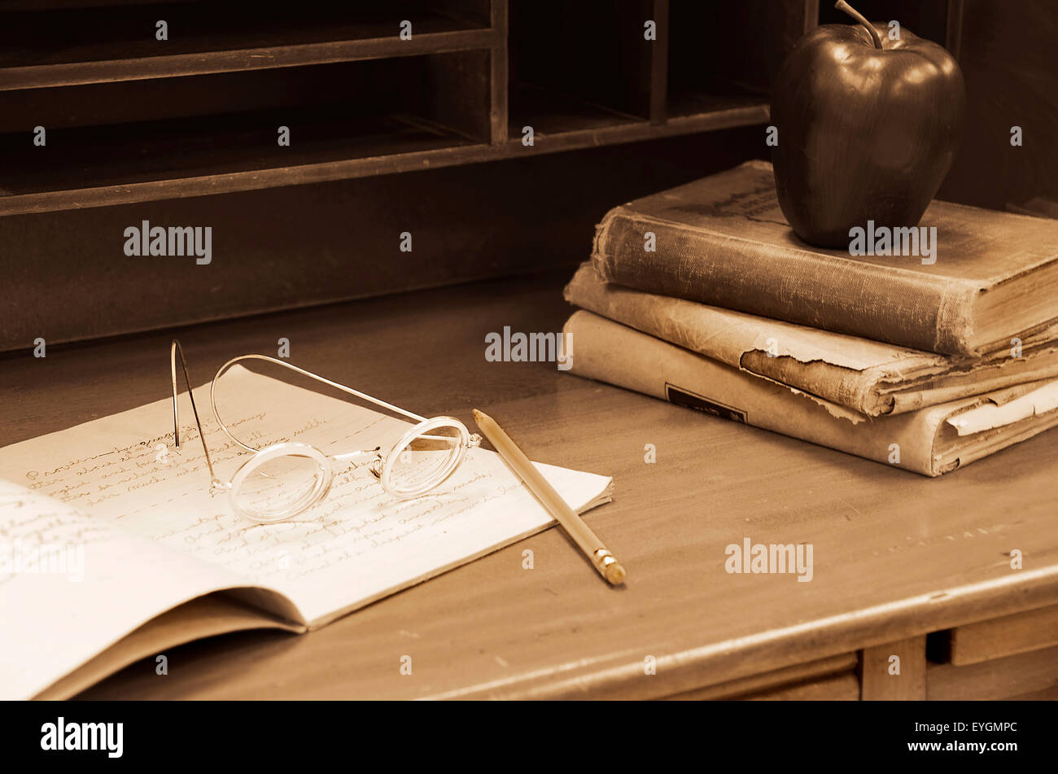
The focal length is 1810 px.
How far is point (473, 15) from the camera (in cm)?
95.0
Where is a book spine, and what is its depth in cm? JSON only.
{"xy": [785, 283], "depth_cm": 87.2}
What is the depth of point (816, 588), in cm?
73.3
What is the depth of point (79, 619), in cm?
67.6
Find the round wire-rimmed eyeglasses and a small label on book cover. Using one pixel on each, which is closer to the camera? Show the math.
Round wire-rimmed eyeglasses: at (313, 469), depth ≈ 82.0 cm
Small label on book cover: at (701, 404), depth ≈ 90.5 cm
Compare the depths: 82.0 < 90.5
Answer: round wire-rimmed eyeglasses
